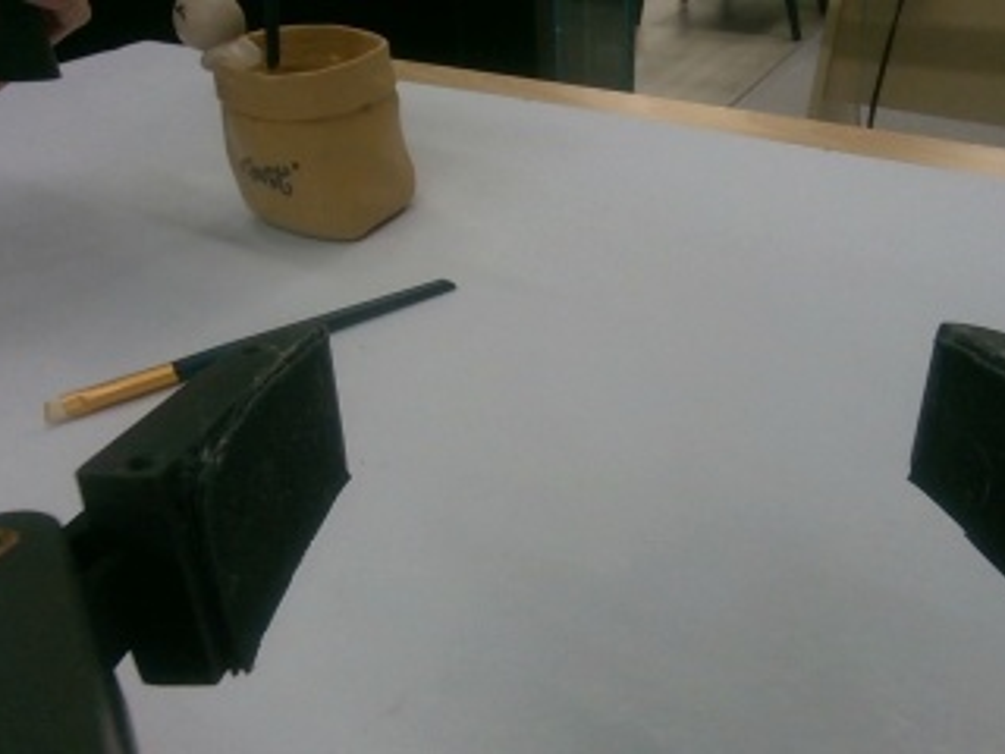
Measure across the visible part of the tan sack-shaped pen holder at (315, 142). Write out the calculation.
Physical span ≈ 7.8 cm
Edges: (227, 151), (396, 117)
Span in pixels = √((396 - 227)² + (151 - 117)²) = 172 px
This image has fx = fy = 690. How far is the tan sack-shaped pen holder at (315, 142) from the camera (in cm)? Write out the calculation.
Distance from the camera = focal length · physical span / span in pixels = 690 · 7.8 / 172 = 31.3 cm
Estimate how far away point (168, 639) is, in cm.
6.9
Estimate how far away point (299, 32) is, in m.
0.321
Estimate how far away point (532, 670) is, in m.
0.161
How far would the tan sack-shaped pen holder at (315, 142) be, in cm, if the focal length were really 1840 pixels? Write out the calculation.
Distance from the camera = focal length · physical span / span in pixels = 1840 · 7.8 / 172 = 83.4 cm
